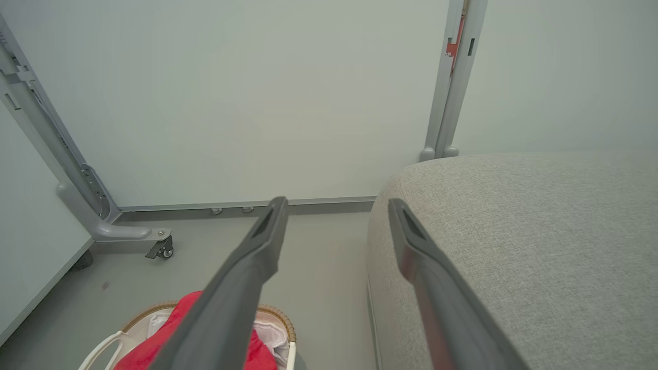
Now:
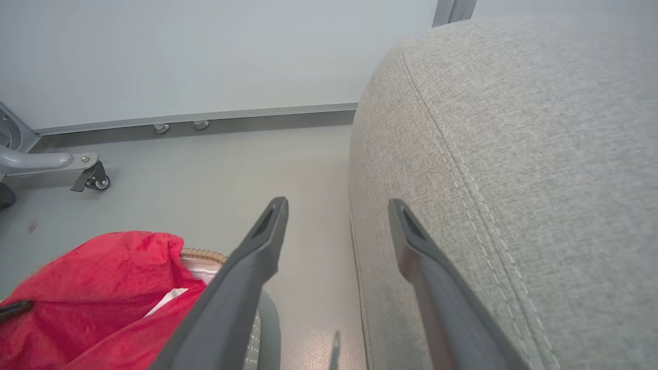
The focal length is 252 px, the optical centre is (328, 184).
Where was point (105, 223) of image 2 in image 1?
[166, 286]
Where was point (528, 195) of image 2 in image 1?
[457, 262]
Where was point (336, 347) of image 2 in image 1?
out of view
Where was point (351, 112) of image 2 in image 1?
[370, 203]
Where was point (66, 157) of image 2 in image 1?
[146, 230]
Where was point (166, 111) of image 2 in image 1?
[226, 198]
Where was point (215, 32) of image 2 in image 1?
[274, 148]
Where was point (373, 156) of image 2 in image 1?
[384, 240]
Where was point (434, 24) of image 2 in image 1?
[425, 146]
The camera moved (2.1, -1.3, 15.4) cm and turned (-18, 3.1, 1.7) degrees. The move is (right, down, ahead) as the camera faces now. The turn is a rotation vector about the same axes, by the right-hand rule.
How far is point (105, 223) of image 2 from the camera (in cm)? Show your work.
In image 1: (166, 286)
Lens distortion: too large to triangulate
Depth by eye ≈ 51.2 cm
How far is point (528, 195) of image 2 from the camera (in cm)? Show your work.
In image 1: (457, 262)
Lens distortion: small
Without the rotation = (457, 262) rotated by (18, -3.1, -1.7) degrees = (436, 176)
Disparity in x = 436 − 528 = -92 px
Pixels from centre = 436 − 328 = 108 px
Depth = (focal length × move right − pixels from centre × move ahead) ÷ disparity = (252 × 2.1 − 108 × 15.4) ÷ (-92) = (529.2 − 1663.2) ÷ (-92) = -1134 ÷ (-92) = 12.3 cm
